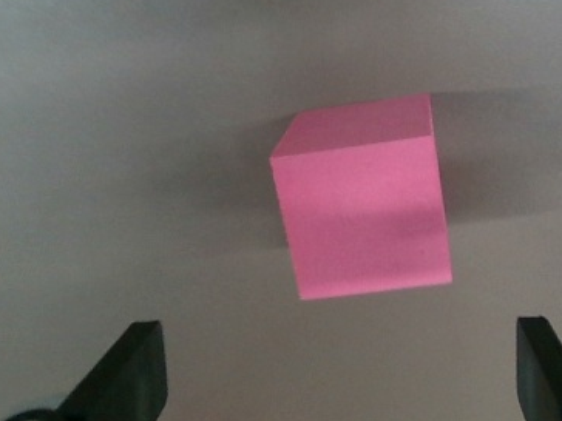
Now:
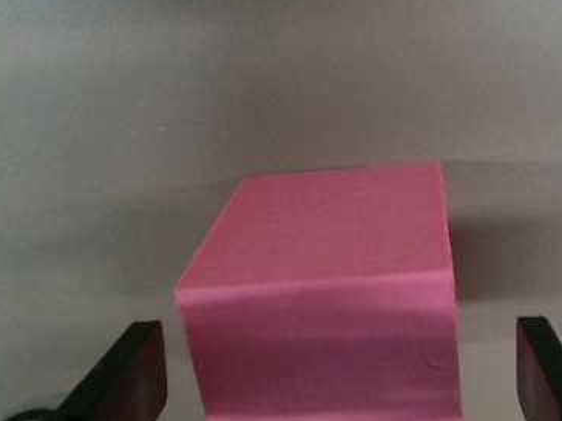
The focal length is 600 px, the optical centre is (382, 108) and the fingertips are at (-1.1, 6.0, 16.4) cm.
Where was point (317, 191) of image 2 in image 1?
[348, 116]
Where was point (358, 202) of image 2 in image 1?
[376, 117]
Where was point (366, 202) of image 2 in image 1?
[381, 117]
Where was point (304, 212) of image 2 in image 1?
[342, 124]
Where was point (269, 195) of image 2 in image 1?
[318, 117]
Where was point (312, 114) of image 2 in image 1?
[343, 70]
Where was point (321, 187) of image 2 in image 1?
[351, 114]
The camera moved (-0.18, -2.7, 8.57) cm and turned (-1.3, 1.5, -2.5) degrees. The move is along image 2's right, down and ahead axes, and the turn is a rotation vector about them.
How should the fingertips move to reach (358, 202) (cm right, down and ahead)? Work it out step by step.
Match in image 1: (376, 117)
Lens distortion: small
Corrected for the turn = (376, 117) rotated by (1.3, -1.5, 2.5) degrees = (360, 103)
Disparity in y = 103 − 202 = -99 px
Pixels from centre = 103 − 108 = -5 px
Depth = (focal length × move down − pixels from centre × move ahead) / disparity = (600 × (-2.7) − (-5) × 8.57) / (-99) = (-1620 − (-42.85)) / (-99) = -1577.15 / (-99) = 15.9 cm
Right of the camera = (x − centre x) × depth / focal length = (358 − 382) × 15.9 / 600 = -0.6 cm
Down from the camera = (y − centre y) × depth / focal length = (202 − 108) × 15.9 / 600 = 2.5 cm
From the fingertips = (right, down, depth) − fingertips = (-0.6, 2.5, 15.9) − (-1.1, 6.0, 16.4) = (0.5, -3.5, -0.5) cm
Would closing now pinch that exact spot? no
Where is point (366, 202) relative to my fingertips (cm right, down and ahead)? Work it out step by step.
Match in image 1: (381, 117)
Lens distortion: small
Corrected for the turn = (381, 117) rotated by (1.3, -1.5, 2.5) degrees = (365, 103)
Disparity in y = 103 − 202 = -99 px
Pixels from centre = 103 − 108 = -5 px
Depth = (focal length × move down − pixels from centre × move ahead) / disparity = (600 × (-2.7) − (-5) × 8.57) / (-99) = (-1620 − (-42.85)) / (-99) = -1577.15 / (-99) = 15.9 cm
Right of the camera = (x − centre x) × depth / focal length = (366 − 382) × 15.9 / 600 = -0.4 cm
Down from the camera = (y − centre y) × depth / focal length = (202 − 108) × 15.9 / 600 = 2.5 cm
From the fingertips = (right, down, depth) − fingertips = (-0.4, 2.5, 15.9) − (-1.1, 6.0, 16.4) = (0.7, -3.5, -0.5) cm
Would closing now pinch that exact spot? no
